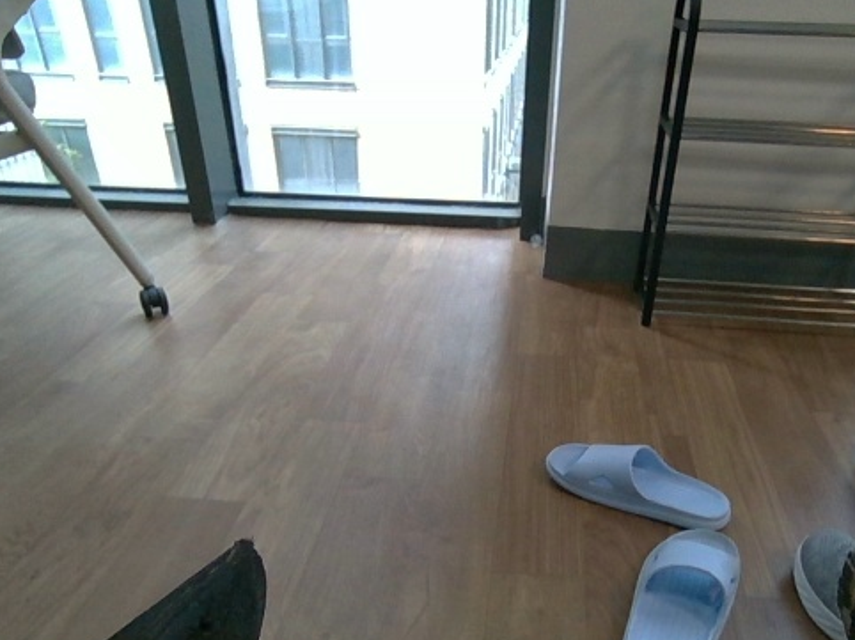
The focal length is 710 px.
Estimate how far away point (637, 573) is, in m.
0.79
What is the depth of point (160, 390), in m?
1.13
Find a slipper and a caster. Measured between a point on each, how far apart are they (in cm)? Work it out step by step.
Slipper: at (630, 479), depth ≈ 83.9 cm
Caster: at (153, 296), depth ≈ 134.6 cm
Gap across the image ≈ 85.9 cm
Depth gap = 134.6 - 83.9 = 50.7 cm
Total distance = sqrt(gap across the image^2 + depth gap^2) = sqrt(85.9^2 + 50.7^2) = 99.7 cm
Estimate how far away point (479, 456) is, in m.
0.97
